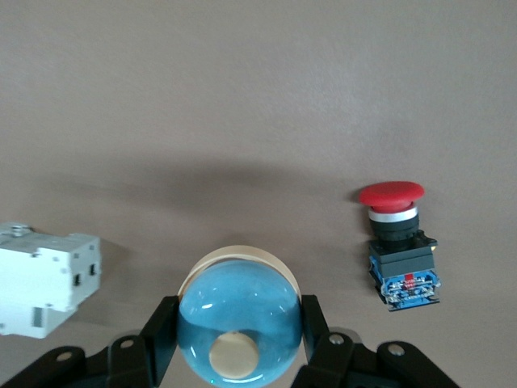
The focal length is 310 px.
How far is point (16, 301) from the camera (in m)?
0.207
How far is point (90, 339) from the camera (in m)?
0.249
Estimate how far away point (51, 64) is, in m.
0.214
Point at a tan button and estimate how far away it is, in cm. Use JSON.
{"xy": [234, 352], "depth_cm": 12.1}
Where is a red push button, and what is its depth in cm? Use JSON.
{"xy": [388, 197], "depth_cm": 18.6}
